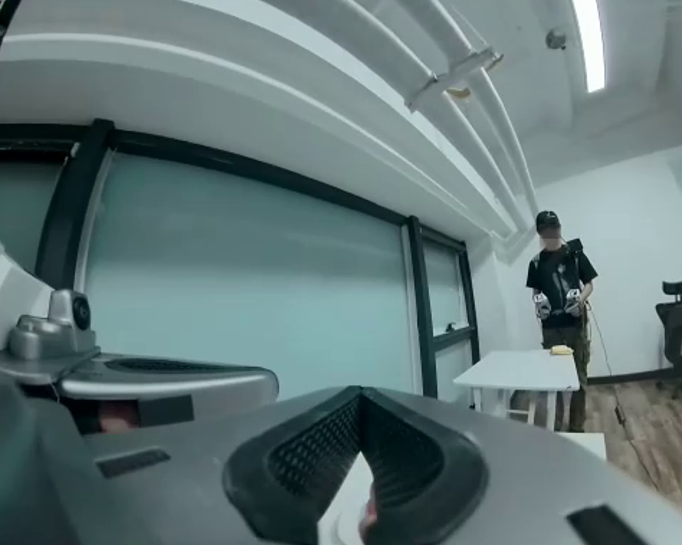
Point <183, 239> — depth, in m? 0.688 meters
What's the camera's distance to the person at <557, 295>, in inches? 46.6 inches
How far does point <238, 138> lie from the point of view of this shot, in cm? 71.0 centimeters
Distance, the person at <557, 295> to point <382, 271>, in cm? 138.5 centimeters
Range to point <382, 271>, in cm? 128.5 centimeters
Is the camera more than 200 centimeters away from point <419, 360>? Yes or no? no
